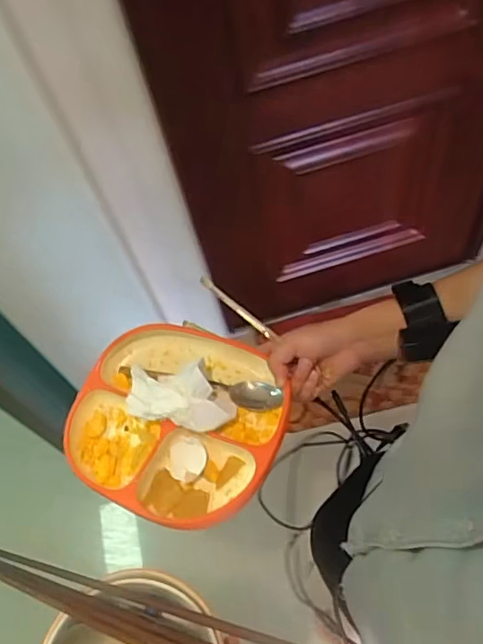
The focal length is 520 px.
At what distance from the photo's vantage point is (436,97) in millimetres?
1167

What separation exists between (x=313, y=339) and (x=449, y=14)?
2.782 ft

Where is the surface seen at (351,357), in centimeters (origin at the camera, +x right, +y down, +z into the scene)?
(11.0, 3.5, 51.7)

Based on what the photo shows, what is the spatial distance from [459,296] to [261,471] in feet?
0.82

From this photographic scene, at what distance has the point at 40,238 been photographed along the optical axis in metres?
0.96

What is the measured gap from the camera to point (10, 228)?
0.92 metres

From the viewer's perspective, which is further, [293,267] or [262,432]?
[293,267]

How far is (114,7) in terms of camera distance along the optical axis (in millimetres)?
736

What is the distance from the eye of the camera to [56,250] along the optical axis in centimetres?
98.7

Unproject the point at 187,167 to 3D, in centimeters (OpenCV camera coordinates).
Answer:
(-13.1, -37.1, 126.8)

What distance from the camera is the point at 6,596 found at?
147.8 cm

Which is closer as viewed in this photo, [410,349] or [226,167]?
[410,349]

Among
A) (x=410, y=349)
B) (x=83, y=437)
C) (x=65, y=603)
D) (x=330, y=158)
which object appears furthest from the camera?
(x=330, y=158)

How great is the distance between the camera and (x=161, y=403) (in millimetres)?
477

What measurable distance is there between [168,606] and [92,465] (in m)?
0.18

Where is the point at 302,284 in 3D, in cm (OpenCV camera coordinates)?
(19.1, -11.5, 161.9)

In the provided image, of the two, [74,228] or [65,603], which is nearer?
[65,603]

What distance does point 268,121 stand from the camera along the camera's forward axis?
112.7 cm

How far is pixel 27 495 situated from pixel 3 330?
0.82 m

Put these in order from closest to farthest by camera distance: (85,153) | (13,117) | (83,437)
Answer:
(83,437)
(13,117)
(85,153)

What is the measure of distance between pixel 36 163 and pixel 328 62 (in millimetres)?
601

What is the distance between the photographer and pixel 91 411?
0.55 m

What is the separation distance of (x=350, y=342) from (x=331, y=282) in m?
1.15
